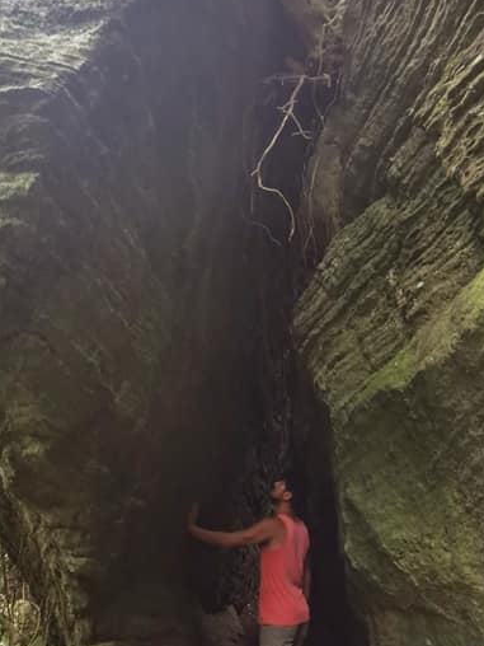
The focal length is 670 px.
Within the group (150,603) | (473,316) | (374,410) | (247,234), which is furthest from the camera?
(247,234)

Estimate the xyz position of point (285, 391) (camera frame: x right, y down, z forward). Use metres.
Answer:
(0.43, 0.67, 6.70)

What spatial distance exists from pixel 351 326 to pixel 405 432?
1022 millimetres

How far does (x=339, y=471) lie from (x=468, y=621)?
1271 millimetres

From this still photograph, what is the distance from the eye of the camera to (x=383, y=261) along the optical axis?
15.8 ft

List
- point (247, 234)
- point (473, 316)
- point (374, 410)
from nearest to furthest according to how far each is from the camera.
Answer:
point (473, 316)
point (374, 410)
point (247, 234)

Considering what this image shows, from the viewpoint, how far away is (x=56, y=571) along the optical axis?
500 centimetres

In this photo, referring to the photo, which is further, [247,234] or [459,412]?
[247,234]

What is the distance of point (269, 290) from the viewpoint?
6796 millimetres

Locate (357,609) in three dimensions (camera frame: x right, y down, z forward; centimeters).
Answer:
(86, 214, 507)

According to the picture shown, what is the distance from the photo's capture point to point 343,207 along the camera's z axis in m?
5.48

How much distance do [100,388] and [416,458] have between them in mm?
2068

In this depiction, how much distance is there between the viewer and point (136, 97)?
15.7 ft

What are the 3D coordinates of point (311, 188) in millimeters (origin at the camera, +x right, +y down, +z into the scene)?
(638, -1227, 6106)

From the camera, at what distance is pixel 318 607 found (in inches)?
262

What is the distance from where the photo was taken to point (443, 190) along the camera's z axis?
445cm

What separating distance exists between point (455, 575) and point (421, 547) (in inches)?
10.4

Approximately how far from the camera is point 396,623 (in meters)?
4.46

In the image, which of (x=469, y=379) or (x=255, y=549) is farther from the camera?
(x=255, y=549)

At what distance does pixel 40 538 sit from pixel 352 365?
8.53 feet

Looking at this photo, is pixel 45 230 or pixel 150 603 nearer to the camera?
pixel 45 230

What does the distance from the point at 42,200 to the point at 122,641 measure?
3375mm

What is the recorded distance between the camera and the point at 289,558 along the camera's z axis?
5.66 m
